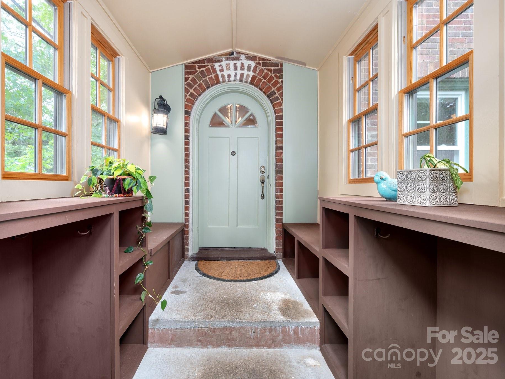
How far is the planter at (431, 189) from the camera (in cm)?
98.3
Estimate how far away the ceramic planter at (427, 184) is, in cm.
98.3
